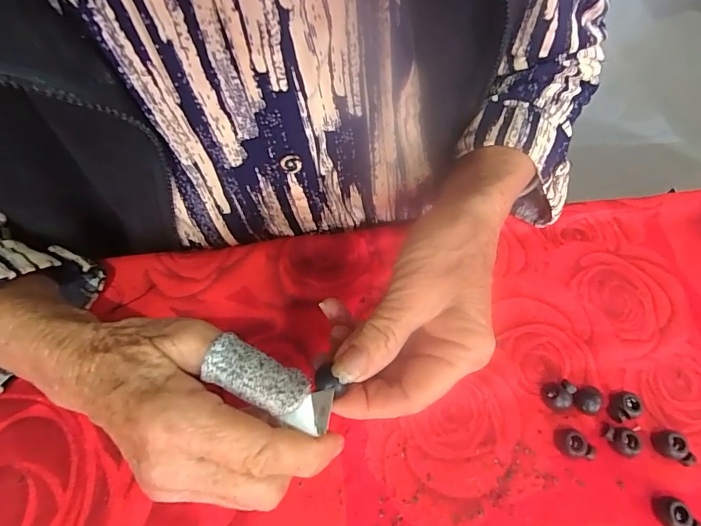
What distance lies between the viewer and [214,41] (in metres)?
0.17

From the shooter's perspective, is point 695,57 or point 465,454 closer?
point 465,454

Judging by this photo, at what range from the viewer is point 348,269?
283 millimetres

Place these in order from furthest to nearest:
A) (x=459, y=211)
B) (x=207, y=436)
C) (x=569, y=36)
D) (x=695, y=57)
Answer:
(x=695, y=57) → (x=569, y=36) → (x=459, y=211) → (x=207, y=436)

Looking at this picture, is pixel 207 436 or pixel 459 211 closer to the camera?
pixel 207 436

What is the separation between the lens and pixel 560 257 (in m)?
0.30

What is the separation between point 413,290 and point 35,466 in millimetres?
220

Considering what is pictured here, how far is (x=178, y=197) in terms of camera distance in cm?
24.4

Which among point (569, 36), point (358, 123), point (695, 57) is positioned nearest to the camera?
point (358, 123)

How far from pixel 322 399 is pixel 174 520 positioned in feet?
0.36

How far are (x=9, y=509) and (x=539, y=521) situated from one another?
10.82 inches

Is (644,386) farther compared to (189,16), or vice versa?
(644,386)

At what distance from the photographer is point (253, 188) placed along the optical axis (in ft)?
0.80

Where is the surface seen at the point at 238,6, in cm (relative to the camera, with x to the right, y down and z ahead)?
(-4.4, -10.1, 16.1)

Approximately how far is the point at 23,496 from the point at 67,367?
87 millimetres

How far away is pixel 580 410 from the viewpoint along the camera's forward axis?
24.2cm

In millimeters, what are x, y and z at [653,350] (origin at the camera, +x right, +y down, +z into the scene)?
(197, 57, 266)

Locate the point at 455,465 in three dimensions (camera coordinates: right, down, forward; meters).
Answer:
(0.060, 0.115, 0.232)

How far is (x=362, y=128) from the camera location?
0.23 m

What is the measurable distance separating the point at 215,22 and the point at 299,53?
0.04 meters

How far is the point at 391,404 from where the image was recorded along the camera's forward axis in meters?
0.18

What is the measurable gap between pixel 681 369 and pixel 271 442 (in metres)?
0.26

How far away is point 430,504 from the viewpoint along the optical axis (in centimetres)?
22.2
